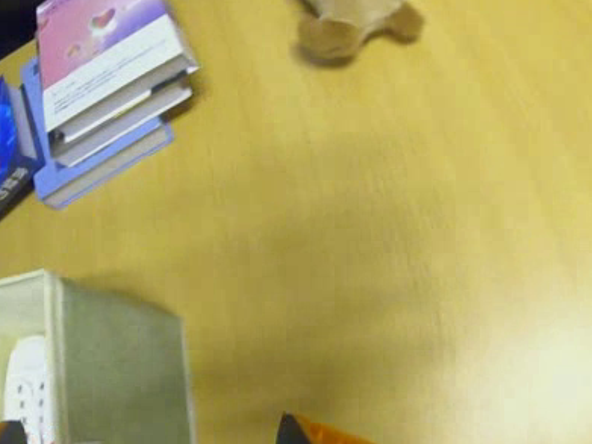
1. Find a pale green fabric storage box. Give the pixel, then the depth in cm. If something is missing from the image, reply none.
(118, 429), 28.0 centimeters
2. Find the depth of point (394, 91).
About 42.9 centimeters from the camera.
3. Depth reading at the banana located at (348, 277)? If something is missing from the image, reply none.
none
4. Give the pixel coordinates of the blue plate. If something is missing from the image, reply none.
none
